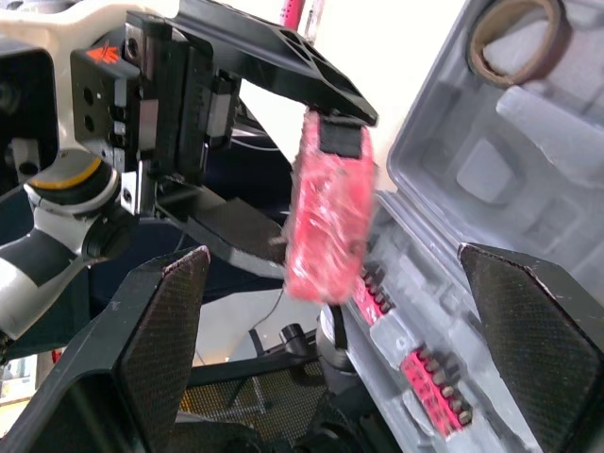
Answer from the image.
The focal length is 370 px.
(1) Estimate depth: the tape roll at (514, 28). Tell me briefly.
Solution: The tape roll at (514, 28) is at a depth of 168 mm.
(2) Estimate depth: point (336, 172). Tell me briefly.
Solution: Point (336, 172) is at a depth of 94 mm.
(3) Estimate depth: point (172, 197). Tell me briefly.
Solution: Point (172, 197) is at a depth of 156 mm.
(4) Estimate depth: point (314, 249). Tell me briefly.
Solution: Point (314, 249) is at a depth of 99 mm.
(5) Estimate depth: point (49, 129). Tell me briefly.
Solution: Point (49, 129) is at a depth of 127 mm.
(6) Estimate depth: point (420, 356). Tell me briefly.
Solution: Point (420, 356) is at a depth of 225 mm.
(7) What depth does the camera see point (566, 188) at? Tell me briefly.
Solution: From the lens, point (566, 188) is about 155 mm away.
(8) What distance separates point (444, 177) from the camera? Tell me briefly.
Solution: Point (444, 177) appears at a camera distance of 209 mm.
